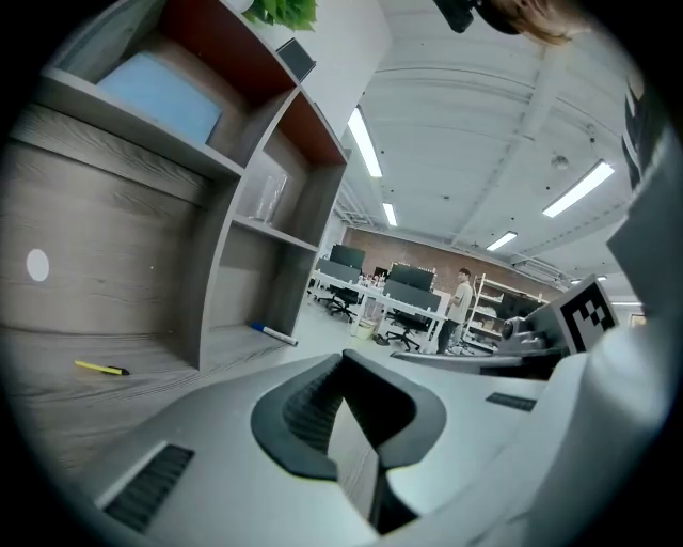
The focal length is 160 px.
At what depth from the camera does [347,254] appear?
2666 mm

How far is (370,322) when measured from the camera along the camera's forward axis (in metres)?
2.445

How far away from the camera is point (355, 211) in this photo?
4365 millimetres

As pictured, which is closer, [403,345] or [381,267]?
[403,345]

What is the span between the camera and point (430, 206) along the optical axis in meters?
3.144

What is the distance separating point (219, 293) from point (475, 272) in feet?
18.187

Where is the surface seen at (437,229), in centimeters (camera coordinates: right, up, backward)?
(274.9, 114.8, -402.2)

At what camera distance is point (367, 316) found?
2.541m

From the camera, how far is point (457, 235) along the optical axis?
367.3 cm

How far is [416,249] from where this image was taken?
453.8 centimetres

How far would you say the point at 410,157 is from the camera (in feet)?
6.709

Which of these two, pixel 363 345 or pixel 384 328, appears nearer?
pixel 363 345

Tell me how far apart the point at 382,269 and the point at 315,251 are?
15.059 ft

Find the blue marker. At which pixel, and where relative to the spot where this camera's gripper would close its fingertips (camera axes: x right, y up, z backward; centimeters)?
[273,334], offset (-18.9, -12.8, -30.4)

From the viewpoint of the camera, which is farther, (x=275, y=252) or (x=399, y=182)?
(x=399, y=182)

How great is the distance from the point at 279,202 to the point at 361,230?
5053 mm

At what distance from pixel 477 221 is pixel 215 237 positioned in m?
4.252

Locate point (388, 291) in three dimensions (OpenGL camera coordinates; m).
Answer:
(0.721, -0.301, -2.234)

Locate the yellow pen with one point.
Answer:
(101, 369)
